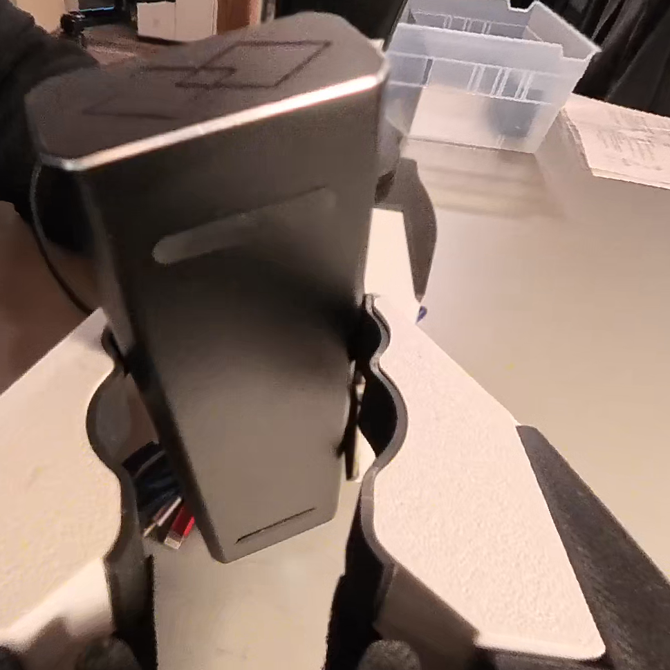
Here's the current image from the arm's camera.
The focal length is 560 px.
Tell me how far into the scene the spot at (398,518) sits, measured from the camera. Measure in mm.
79
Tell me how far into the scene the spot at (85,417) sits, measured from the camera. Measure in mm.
88
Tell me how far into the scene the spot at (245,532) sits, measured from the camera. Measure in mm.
161
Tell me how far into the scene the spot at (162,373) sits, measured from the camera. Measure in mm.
102
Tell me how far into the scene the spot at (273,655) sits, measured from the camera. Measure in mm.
194
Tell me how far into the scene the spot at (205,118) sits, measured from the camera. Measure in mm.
75
